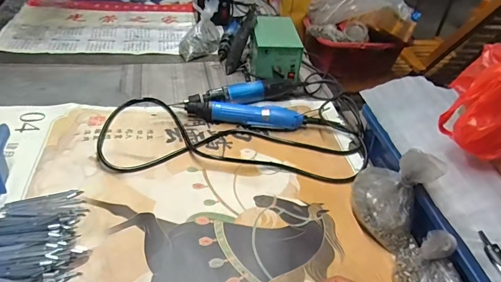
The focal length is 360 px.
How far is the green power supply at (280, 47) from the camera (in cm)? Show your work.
Edges: (276, 16), (276, 78)
Physical size across the line of sight ≈ 13.3 cm
Apparent size = 78 - 16 = 62 px
Distance from the camera = focal length * physical size / apparent size = 360 * 13.3 / 62 = 77.2 cm
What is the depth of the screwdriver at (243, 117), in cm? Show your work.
Edges: (184, 107), (304, 120)
Physical size across the line of sight ≈ 21.8 cm
Apparent size = sqrt((304 - 184)^2 + (120 - 107)^2) = 121 px
Distance from the camera = focal length * physical size / apparent size = 360 * 21.8 / 121 = 64.9 cm
